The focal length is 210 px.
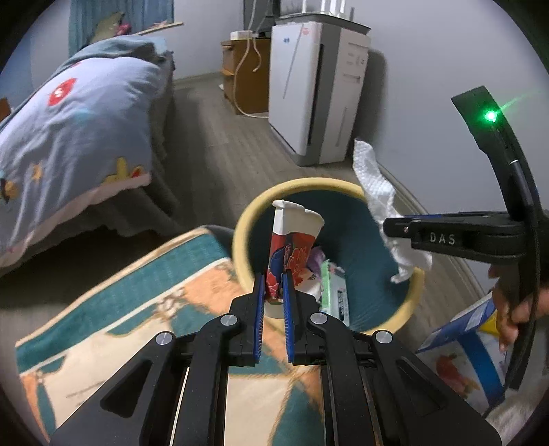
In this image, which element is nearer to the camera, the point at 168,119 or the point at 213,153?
the point at 213,153

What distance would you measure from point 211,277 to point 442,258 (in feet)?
2.299

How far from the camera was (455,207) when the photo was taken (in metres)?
0.468

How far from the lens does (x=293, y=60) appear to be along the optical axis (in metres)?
0.573

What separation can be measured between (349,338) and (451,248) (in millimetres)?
82

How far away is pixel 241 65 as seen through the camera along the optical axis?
91.3 centimetres

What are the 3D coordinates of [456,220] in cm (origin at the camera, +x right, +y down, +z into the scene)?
(9.8, -0.3, 8.3)

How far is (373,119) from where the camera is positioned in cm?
68.8

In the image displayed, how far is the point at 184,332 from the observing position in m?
0.203

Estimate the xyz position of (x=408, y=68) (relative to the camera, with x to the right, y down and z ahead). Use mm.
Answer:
(434, -515, 437)

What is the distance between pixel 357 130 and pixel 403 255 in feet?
2.630

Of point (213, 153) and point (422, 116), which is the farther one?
point (213, 153)

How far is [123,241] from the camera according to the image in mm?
541

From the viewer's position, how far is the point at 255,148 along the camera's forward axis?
2.960 feet

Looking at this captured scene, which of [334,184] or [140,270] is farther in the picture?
[334,184]

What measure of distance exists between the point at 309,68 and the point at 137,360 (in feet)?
2.423

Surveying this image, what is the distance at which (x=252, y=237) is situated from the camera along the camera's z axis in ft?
0.908

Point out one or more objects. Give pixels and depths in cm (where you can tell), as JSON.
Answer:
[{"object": "crushed paper cup", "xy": [292, 247]}, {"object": "white appliance", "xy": [309, 96], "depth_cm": 59.8}, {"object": "wooden floor", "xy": [220, 144], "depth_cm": 91.4}, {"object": "bed", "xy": [69, 130]}, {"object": "yellow-rimmed bin", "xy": [417, 292], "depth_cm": 21.1}]
